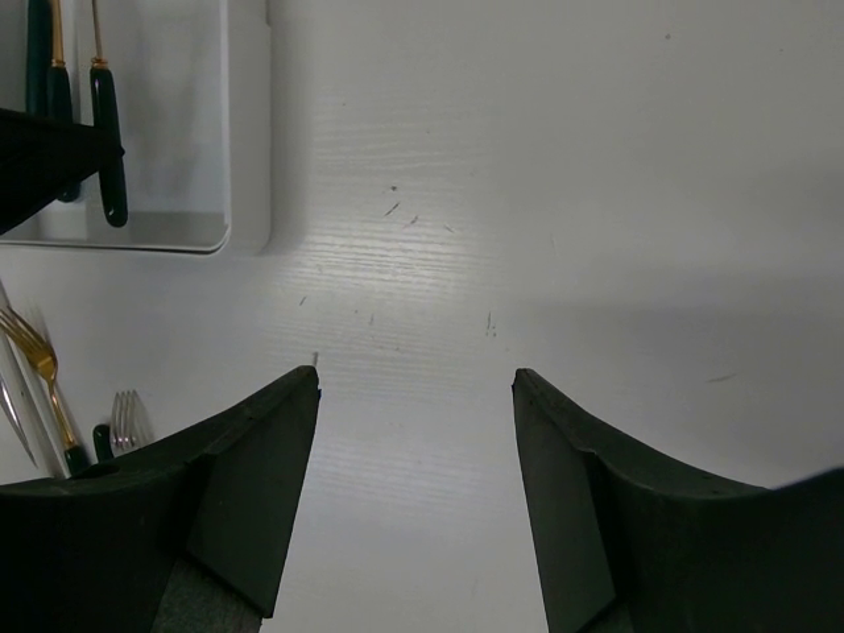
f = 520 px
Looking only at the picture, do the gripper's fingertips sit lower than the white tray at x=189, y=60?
Yes.
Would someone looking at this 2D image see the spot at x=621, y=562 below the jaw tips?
Yes.
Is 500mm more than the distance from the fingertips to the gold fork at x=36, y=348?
Yes
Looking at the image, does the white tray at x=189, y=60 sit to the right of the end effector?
No
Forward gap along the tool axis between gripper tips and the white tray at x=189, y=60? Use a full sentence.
The approach-axis offset between the TCP and the white tray at x=189, y=60 is 23.8cm.
